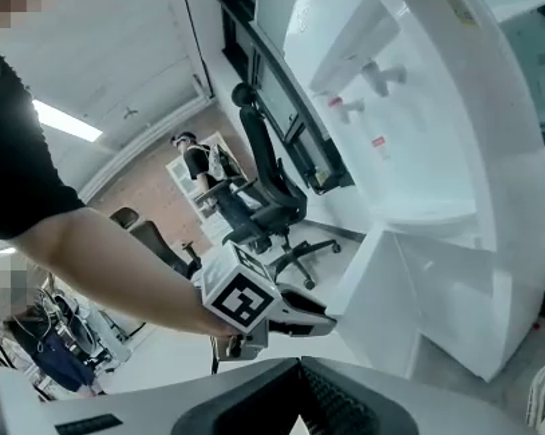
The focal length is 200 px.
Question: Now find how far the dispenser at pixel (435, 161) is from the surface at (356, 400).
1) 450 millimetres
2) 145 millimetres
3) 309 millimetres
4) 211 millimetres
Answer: 3) 309 millimetres

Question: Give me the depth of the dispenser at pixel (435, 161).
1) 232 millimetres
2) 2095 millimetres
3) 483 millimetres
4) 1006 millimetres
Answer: 1) 232 millimetres

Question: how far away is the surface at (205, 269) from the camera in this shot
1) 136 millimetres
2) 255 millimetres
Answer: 2) 255 millimetres

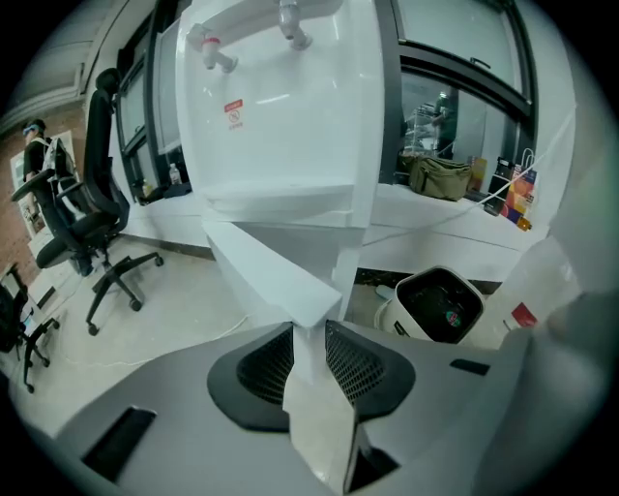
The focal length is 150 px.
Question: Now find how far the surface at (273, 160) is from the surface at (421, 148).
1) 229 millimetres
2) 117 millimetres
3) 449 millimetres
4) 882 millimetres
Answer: 4) 882 millimetres

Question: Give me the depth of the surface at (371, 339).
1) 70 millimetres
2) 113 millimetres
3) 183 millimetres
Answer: 1) 70 millimetres

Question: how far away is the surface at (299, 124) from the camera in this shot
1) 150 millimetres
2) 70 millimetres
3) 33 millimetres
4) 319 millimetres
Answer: 1) 150 millimetres

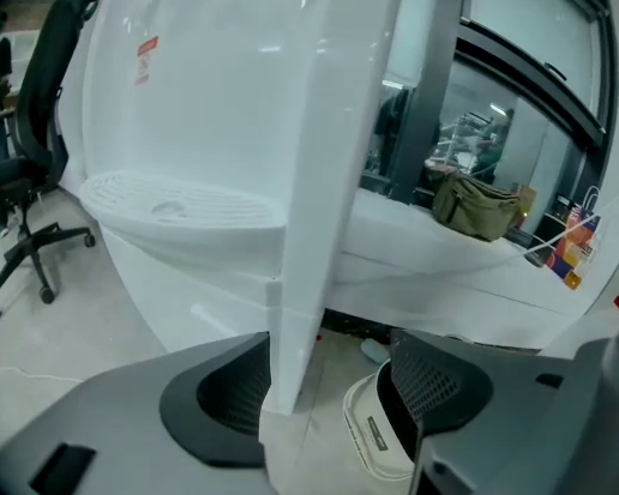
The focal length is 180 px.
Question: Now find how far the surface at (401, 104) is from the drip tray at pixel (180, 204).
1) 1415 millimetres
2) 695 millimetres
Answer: 2) 695 millimetres

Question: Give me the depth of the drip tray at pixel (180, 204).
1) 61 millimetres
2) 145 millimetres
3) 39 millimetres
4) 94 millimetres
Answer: 4) 94 millimetres

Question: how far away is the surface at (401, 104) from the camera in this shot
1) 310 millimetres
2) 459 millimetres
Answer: 2) 459 millimetres

